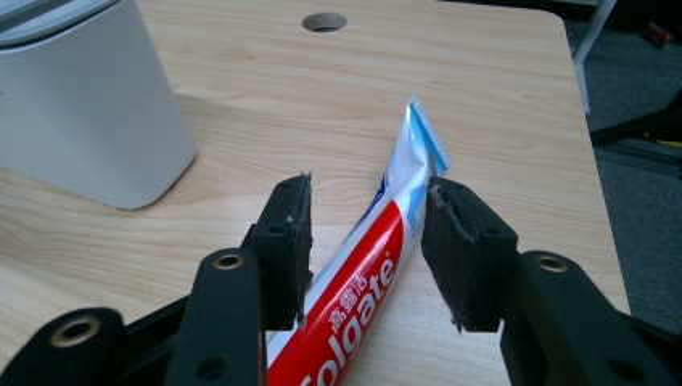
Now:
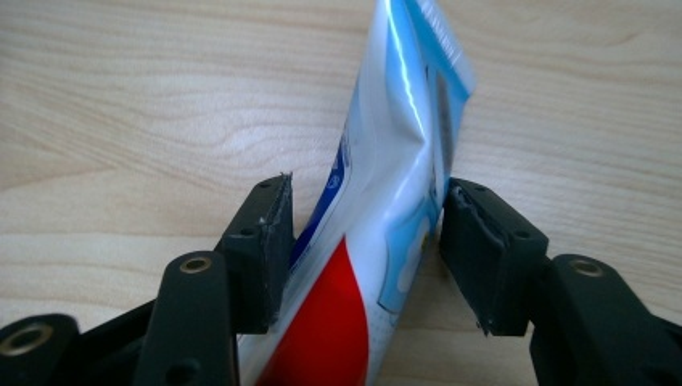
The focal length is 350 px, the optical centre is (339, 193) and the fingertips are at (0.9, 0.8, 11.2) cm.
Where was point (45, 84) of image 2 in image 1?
[224, 155]
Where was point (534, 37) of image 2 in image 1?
[480, 144]
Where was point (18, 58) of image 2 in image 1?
[211, 144]
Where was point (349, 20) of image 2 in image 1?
[384, 134]
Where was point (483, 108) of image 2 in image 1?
[454, 174]
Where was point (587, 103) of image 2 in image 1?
[510, 174]
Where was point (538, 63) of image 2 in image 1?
[483, 155]
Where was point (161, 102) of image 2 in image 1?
[285, 165]
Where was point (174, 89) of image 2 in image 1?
[291, 160]
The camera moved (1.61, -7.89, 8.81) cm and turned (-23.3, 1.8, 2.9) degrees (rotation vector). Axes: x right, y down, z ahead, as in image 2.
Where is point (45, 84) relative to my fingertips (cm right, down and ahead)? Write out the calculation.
Match in image 1: (224, 155)
Lens distortion: small
Corrected for the turn = (224, 155) rotated by (23.3, -1.8, -2.9) degrees = (189, 1)
Shift in x = 189 - 45 = 144 px
Pixels from centre = 189 - 339 = -150 px
Depth = (focal length · move right - pixels from centre · move ahead) / shift = (350 · 1.61 - (-150) · 8.81) / 144 = (563.5 - (-1321.5)) / 144 = 1885 / 144 = 13.1 cm
Right of the camera = (x - centre x) · depth / focal length = (45 - 339) · 13.1 / 350 = -11.0 cm
Down from the camera = (y - centre y) · depth / focal length = (84 - 193) · 13.1 / 350 = -4.1 cm
From the fingertips = (right, down, depth) - fingertips = (-11.0, -4.1, 13.1) - (0.9, 0.8, 11.2) = (-11.9, -4.9, 1.9) cm
Between the fingers? no
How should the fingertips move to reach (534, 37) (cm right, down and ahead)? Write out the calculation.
Match in image 1: (480, 144)
Lens distortion: small
Corrected for the turn = (480, 144) rotated by (23.3, -1.8, -2.9) degrees = (482, -26)
Shift in y = -26 - 37 = -63 px
Pixels from centre = -26 - 193 = -219 px
Depth = (focal length · move down - pixels from centre · move ahead) / shift = (350 · (-7.89) - (-219) · 8.81) / (-63) = (-2761.5 - (-1929.39)) / (-63) = -832.11 / (-63) = 13.2 cm
Right of the camera = (x - centre x) · depth / focal length = (534 - 339) · 13.2 / 350 = 7.4 cm
Down from the camera = (y - centre y) · depth / focal length = (37 - 193) · 13.2 / 350 = -5.9 cm
From the fingertips = (right, down, depth) - fingertips = (7.4, -5.9, 13.2) - (0.9, 0.8, 11.2) = (6.5, -6.7, 2.0) cm
Between the fingers? no
